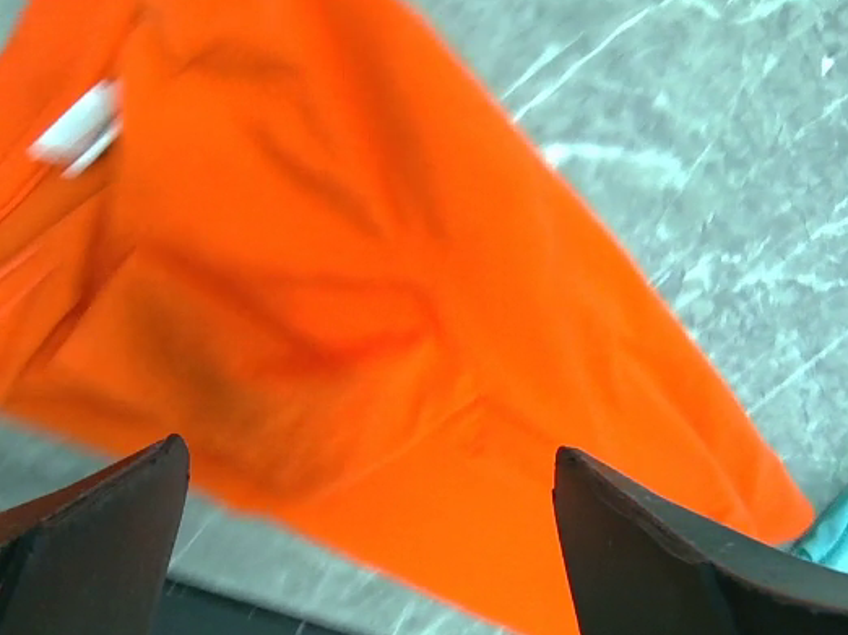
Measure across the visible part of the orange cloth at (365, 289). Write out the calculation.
Actual size ≈ 20.6 cm
Endpoints: (280, 518), (453, 59)
Size in pixels = √((453 - 280)² + (518 - 59)²) = 491 px
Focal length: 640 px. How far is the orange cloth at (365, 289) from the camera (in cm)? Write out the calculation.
Distance = focal length × actual size / size in pixels = 640 × 20.6 / 491 = 26.9 cm
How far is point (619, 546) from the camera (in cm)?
10.5
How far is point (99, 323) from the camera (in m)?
0.224
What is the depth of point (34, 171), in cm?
20.1
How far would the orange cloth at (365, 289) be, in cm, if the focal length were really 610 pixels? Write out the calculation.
Distance = focal length × actual size / size in pixels = 610 × 20.6 / 491 = 25.6 cm
